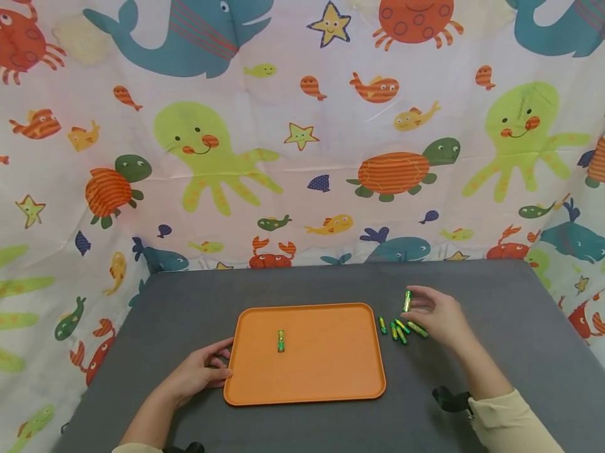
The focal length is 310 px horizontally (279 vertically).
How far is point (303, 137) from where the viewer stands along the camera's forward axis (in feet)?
1.914

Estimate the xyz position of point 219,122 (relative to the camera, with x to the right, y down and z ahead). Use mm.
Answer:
(-152, -215, 585)

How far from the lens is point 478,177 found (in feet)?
2.047

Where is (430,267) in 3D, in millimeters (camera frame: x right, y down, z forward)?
(341, 121, 788)

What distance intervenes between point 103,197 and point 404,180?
646mm

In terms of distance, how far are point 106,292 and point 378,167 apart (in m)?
0.639

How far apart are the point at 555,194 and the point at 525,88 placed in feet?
0.980

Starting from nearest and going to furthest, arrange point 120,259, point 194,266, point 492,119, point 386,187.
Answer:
point 492,119
point 386,187
point 120,259
point 194,266

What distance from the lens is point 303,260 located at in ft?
2.721

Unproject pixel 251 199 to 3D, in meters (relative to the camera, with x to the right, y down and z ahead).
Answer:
(-0.115, -0.069, 0.704)

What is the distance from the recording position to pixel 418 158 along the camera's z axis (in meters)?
0.603

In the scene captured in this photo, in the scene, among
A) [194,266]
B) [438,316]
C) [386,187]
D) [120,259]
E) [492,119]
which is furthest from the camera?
[194,266]

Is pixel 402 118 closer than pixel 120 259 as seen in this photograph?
Yes

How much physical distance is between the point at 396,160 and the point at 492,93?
0.673 feet

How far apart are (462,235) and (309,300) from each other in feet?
1.387

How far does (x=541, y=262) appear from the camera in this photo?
964 mm

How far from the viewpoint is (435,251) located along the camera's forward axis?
77.8 centimetres

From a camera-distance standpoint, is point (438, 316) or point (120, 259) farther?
point (120, 259)

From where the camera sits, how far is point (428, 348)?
60.7cm

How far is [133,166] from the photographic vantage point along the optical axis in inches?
25.80

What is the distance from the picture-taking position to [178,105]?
56.7cm

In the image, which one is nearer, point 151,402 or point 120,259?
point 151,402

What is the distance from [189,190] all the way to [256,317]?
34.9 cm
